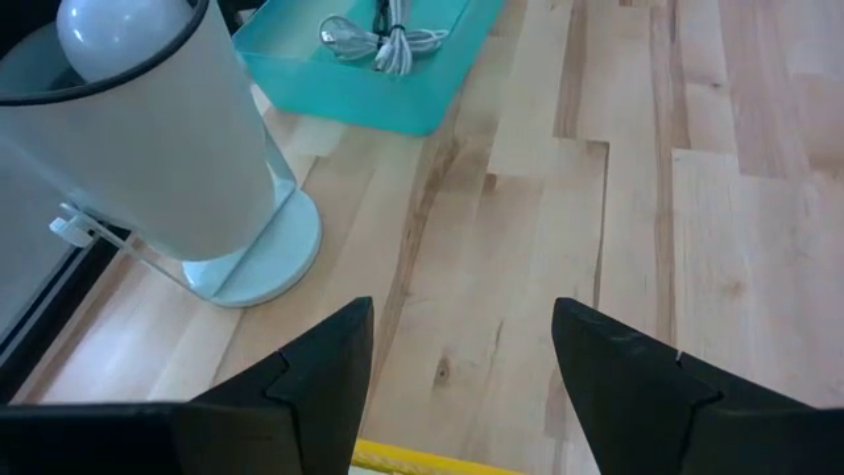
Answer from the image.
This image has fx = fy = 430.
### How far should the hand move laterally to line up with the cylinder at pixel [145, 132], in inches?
4.7 in left.

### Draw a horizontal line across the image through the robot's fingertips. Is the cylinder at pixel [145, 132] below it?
No.

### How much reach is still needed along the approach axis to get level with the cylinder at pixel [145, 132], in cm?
7.3 cm.

